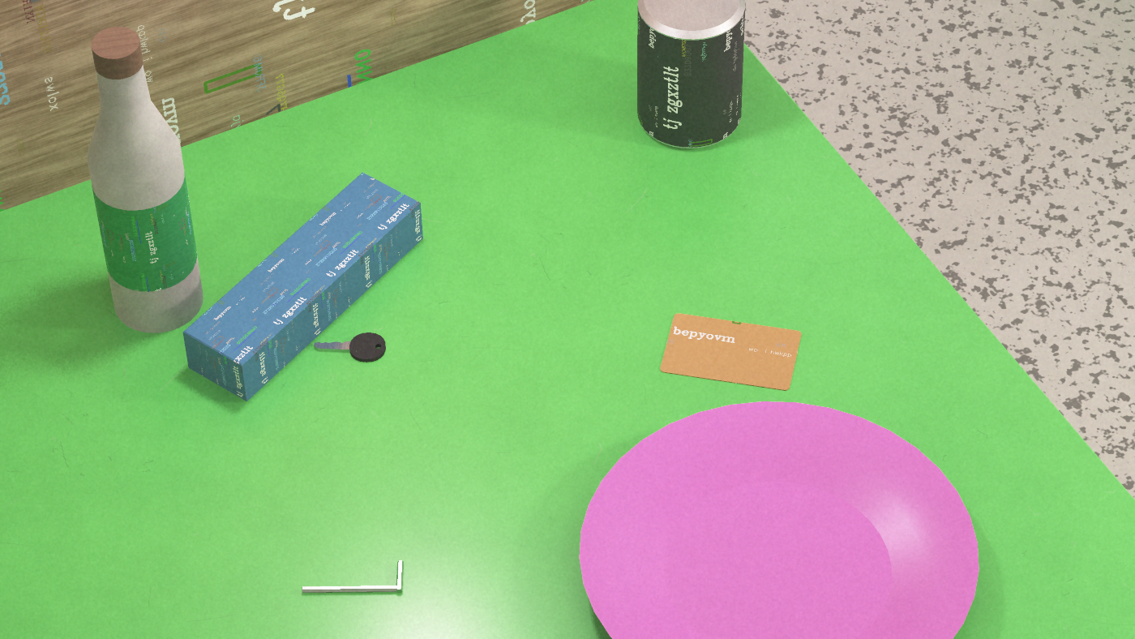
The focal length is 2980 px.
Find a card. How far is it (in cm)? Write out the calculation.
Pixel: (731, 351)
Edges: (667, 342), (795, 361)
Apparent size = √((795 − 667)² + (361 − 342)²) = 129 px
Actual size ≈ 8.5 cm
Distance from the camera = focal length × actual size ÷ apparent size = 2980 × 8.5 ÷ 129 = 196.4 cm
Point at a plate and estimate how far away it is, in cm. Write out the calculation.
Pixel: (777, 532)
Edges: (584, 520), (970, 520)
Apparent size = 970 − 584 = 386 px
Actual size ≈ 23.9 cm
Distance from the camera = focal length × actual size ÷ apparent size = 2980 × 23.9 ÷ 386 = 184.5 cm
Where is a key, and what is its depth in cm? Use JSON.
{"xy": [358, 347], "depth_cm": 197.5}
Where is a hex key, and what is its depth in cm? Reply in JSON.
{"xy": [361, 589], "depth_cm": 183.6}
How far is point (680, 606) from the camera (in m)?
1.822
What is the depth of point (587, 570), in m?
1.819
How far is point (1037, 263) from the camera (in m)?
3.095
